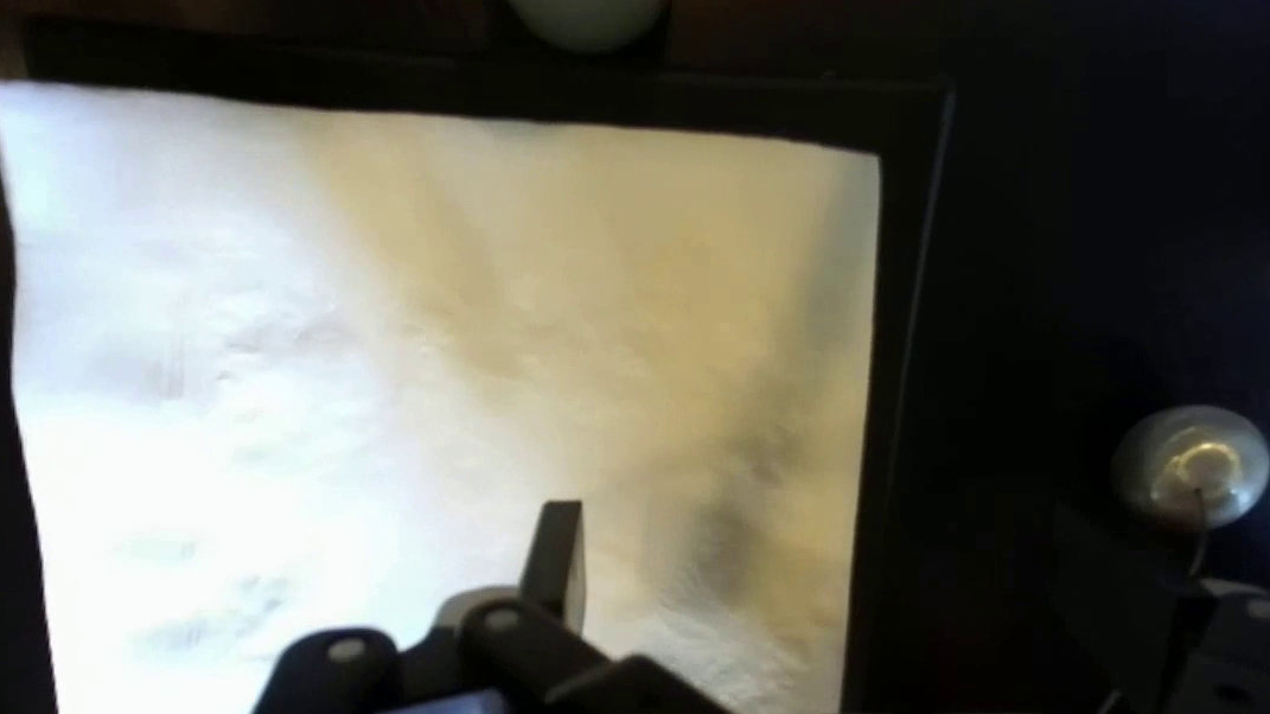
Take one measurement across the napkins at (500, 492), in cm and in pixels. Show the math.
Actual size ≈ 16.3 cm
Opposite edges: (27, 466), (856, 512)
Size in the image = √((856 - 27)² + (512 - 466)²) = 830 px
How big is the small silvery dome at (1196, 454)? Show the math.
Actual size ≈ 3.8 cm
Opposite edges: (1166, 527), (1217, 406)
Size in the image = √((1217 - 1166)² + (527 - 406)²) = 131 px
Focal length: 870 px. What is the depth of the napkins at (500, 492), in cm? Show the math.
Distance from the camera = focal length × actual size / size in the image = 870 × 16.3 / 830 = 17.1 cm
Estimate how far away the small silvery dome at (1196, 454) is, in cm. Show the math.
Distance from the camera = focal length × actual size / size in the image = 870 × 3.8 / 131 = 25.2 cm
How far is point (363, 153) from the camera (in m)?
0.164
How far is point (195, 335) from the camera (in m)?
0.168
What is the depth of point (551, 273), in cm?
17.0
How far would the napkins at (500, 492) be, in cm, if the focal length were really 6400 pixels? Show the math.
Distance from the camera = focal length × actual size / size in the image = 6400 × 16.3 / 830 = 125.7 cm
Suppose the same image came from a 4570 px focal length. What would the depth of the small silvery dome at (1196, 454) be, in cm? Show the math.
Distance from the camera = focal length × actual size / size in the image = 4570 × 3.8 / 131 = 132.6 cm
